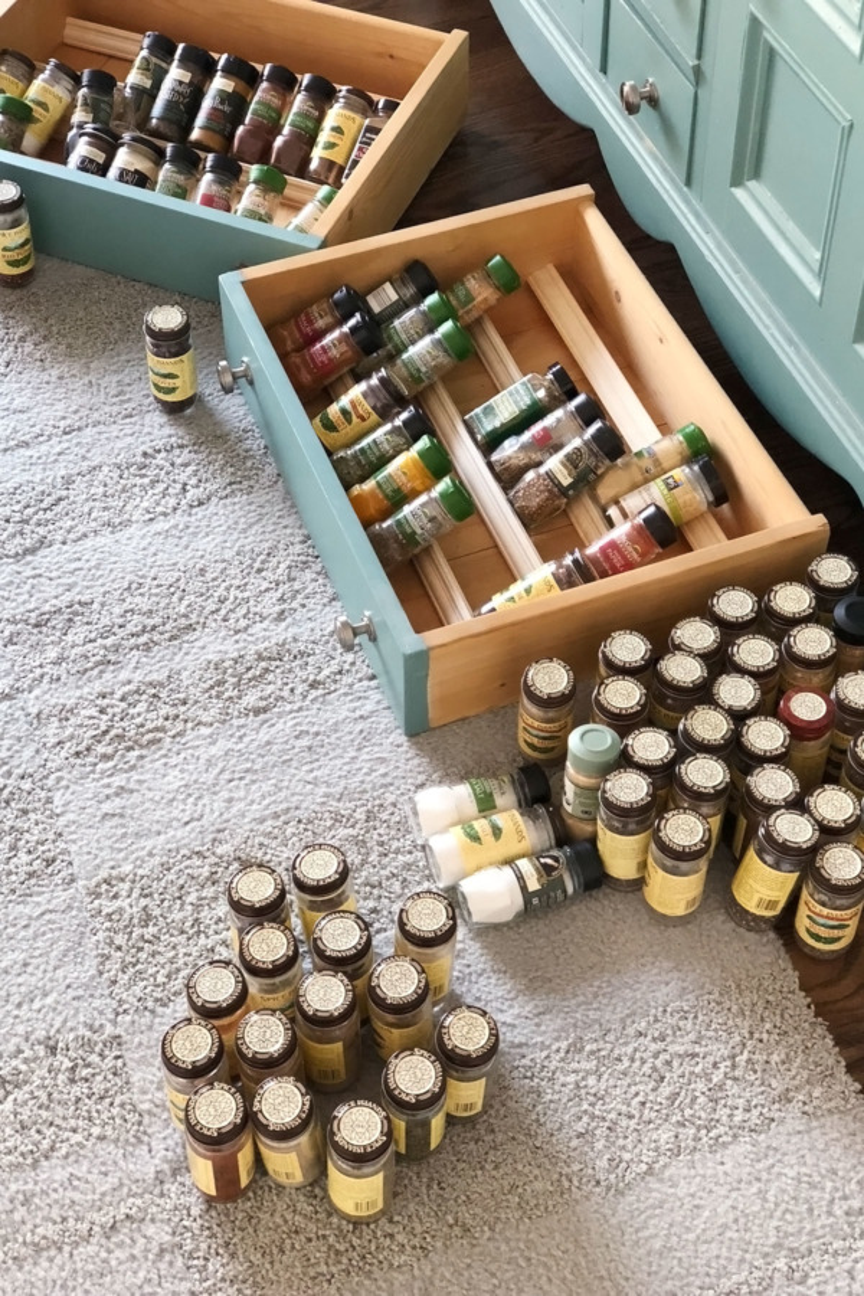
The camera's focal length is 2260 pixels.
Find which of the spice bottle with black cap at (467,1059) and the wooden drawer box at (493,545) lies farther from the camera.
the wooden drawer box
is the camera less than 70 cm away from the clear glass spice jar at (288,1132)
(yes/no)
no
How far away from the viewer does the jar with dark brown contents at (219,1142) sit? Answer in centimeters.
155.4 cm
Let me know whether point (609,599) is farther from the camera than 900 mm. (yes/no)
yes
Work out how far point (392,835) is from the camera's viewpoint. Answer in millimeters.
1826 mm
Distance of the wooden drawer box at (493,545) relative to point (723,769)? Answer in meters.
0.368 m
